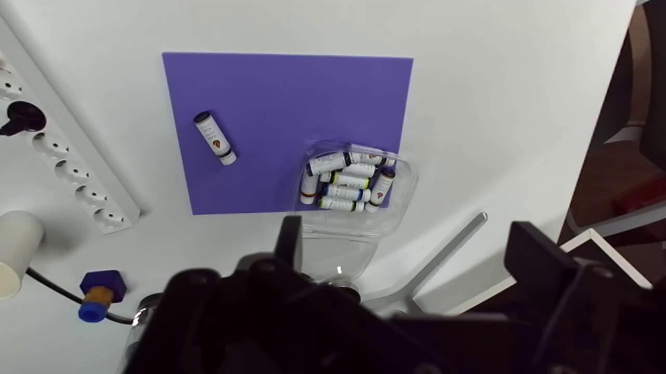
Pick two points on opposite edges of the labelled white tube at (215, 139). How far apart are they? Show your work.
Real span ≈ 8.3 cm
Endpoints: (199, 113), (230, 163)
Span in the image = √((230 − 199)² + (163 − 113)²) = 59 px
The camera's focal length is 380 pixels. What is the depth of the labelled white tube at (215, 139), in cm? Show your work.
Distance = focal length × real span / span in the image = 380 × 8.3 / 59 = 53.5 cm
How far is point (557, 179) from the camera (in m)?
0.71
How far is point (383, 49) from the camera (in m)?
0.51
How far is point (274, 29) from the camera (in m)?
0.47
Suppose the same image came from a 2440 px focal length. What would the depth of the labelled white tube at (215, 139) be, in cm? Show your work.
Distance = focal length × real span / span in the image = 2440 × 8.3 / 59 = 343.3 cm
